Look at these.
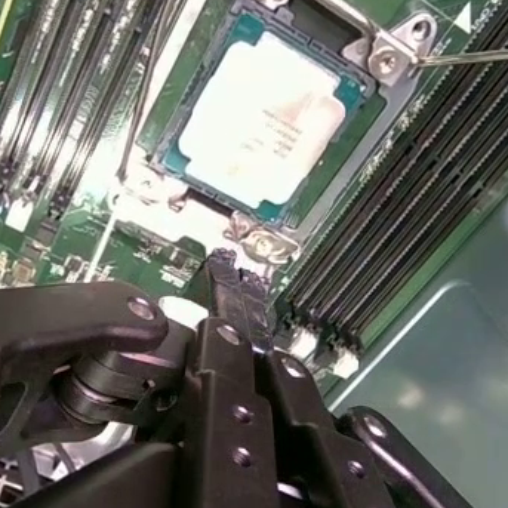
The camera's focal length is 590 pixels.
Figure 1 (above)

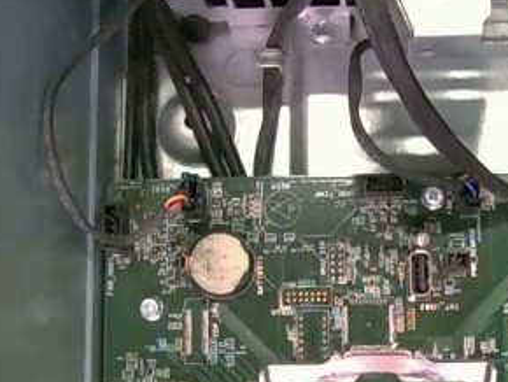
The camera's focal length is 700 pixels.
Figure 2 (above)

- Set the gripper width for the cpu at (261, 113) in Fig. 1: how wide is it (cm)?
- For the cpu at (261, 113) in Fig. 1, the width is 4.4 cm.
